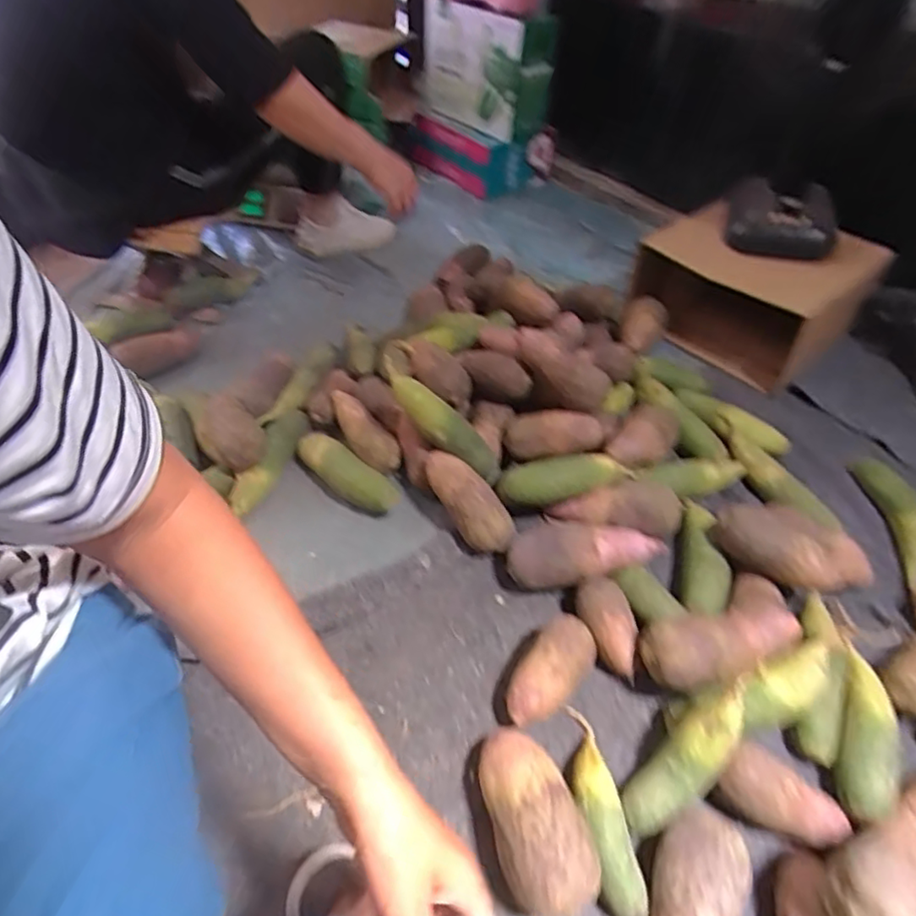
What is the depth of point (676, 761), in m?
0.578
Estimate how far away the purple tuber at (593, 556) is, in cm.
74.3
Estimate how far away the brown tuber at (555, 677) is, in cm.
66.7
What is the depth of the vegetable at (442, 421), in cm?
84.8
